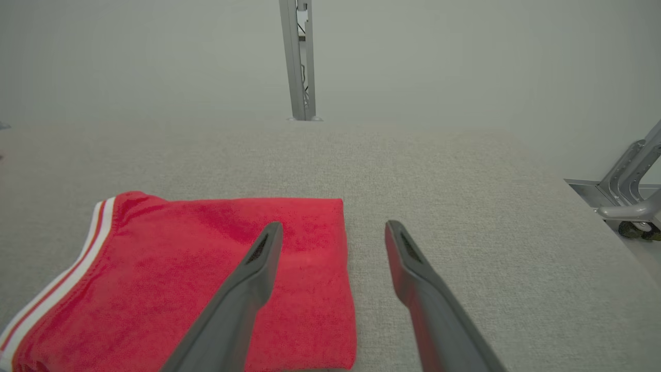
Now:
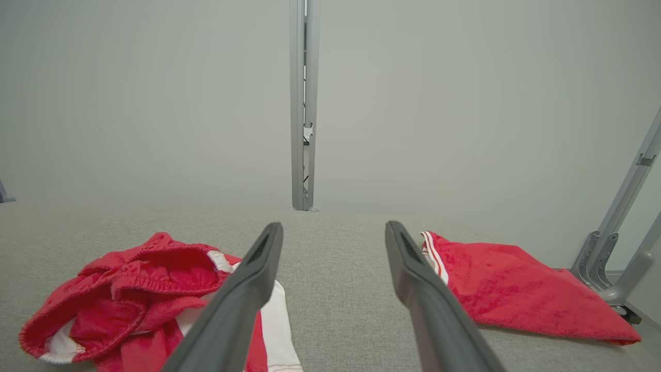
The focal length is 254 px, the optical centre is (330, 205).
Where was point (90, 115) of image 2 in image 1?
[53, 20]
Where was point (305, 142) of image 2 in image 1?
[301, 37]
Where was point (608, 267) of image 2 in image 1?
[644, 181]
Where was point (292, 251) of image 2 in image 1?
[277, 168]
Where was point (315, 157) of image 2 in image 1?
[314, 56]
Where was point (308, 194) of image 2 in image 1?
[308, 102]
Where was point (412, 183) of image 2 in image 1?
[432, 81]
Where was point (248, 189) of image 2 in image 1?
[241, 97]
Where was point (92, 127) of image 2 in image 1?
[59, 36]
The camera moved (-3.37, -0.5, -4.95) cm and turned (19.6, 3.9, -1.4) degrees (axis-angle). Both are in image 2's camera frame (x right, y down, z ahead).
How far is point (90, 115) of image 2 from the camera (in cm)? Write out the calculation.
Match in image 1: (53, 20)
Lens distortion: too large to triangulate
Estimated depth ≈ 71.0 cm
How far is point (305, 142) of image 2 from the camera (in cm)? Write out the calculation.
Match in image 1: (301, 37)
Lens distortion: small
Without the rotation = (301, 37) rotated by (-19.6, -3.9, 1.4) degrees = (291, 141)
Shift in x = 291 - 305 = -14 px
Pixels from centre = 291 - 330 = -39 px
Depth = (focal length * move right - pixels from centre * move ahead) / shift = (254 * (-3.37) - (-39) * (-4.95)) / (-14) = (-855.98 - 193.05) / (-14) = -1049.03 / (-14) = 74.9 cm
